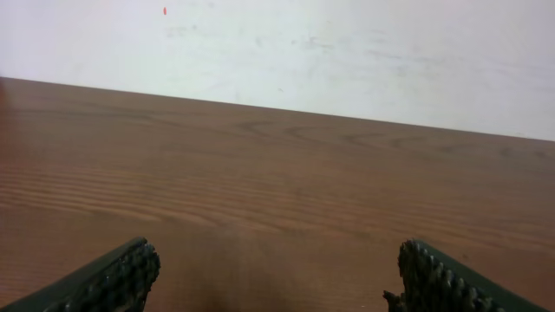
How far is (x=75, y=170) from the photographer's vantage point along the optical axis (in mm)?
363

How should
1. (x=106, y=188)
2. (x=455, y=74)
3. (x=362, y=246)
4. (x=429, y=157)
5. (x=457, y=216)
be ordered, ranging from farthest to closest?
(x=455, y=74) → (x=429, y=157) → (x=457, y=216) → (x=106, y=188) → (x=362, y=246)

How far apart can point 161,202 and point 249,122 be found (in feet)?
0.815

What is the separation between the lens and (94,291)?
65 mm

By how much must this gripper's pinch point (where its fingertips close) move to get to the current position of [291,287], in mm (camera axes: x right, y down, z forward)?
(13, 87, 164)

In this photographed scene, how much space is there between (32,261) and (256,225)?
208 mm

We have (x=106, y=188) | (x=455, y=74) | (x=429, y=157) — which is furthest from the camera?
(x=455, y=74)

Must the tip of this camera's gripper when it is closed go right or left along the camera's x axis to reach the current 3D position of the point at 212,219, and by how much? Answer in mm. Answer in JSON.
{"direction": "left", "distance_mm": 74}

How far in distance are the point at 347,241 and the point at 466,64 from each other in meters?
0.484

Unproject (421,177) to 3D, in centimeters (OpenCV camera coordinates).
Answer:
(22.3, 3.3, 44.2)

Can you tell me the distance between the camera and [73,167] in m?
0.366

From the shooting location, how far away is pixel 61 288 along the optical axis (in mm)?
61

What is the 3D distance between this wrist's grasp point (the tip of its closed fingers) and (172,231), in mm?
235

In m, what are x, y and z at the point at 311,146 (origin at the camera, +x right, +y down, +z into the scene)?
(0.056, -0.017, 0.484)

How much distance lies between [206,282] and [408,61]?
1.776ft

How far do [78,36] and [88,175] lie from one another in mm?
332

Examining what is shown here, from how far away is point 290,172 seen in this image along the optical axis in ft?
1.358

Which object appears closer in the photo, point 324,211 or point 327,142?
point 324,211

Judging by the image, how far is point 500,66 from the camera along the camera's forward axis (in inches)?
22.39

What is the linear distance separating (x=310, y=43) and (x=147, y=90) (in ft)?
1.135

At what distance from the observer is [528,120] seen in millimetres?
635

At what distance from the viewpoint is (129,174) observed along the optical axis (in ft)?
1.204

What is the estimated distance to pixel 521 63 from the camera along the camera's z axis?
1.858 feet

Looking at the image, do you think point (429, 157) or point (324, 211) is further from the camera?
point (429, 157)

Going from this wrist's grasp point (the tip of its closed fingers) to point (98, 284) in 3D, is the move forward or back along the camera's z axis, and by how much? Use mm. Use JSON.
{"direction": "back", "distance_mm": 28}

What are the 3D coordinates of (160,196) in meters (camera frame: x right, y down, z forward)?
(-0.144, 0.048, 0.341)

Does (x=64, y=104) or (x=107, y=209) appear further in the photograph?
(x=64, y=104)
